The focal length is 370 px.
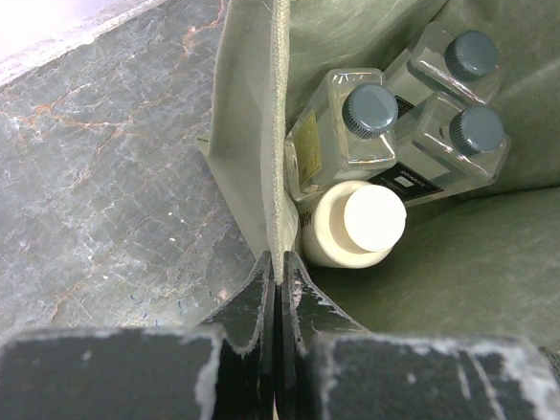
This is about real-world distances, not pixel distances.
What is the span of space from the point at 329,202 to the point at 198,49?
0.841 feet

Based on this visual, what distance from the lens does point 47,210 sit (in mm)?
366

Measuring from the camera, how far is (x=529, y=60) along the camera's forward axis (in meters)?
0.266

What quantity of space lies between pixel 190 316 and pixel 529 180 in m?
0.329

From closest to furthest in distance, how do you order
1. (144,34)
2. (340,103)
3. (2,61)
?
1. (340,103)
2. (2,61)
3. (144,34)

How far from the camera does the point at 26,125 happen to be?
0.372m

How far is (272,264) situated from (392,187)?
265 mm

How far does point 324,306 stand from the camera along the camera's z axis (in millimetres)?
90

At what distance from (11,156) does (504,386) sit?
1.455 feet

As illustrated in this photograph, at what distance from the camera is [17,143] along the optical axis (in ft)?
1.207

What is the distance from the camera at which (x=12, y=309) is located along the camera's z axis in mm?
349

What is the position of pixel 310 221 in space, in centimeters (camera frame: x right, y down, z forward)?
(2.4, 0.9, 28.8)

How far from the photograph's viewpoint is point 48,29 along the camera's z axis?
1.175ft

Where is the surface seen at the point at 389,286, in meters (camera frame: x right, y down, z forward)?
(0.086, 0.061, 0.294)

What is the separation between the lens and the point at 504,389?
30 mm

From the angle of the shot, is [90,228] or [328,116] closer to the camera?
[328,116]

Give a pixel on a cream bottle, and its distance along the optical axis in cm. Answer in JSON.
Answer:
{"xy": [356, 222], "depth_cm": 25.6}

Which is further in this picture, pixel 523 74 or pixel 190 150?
pixel 190 150
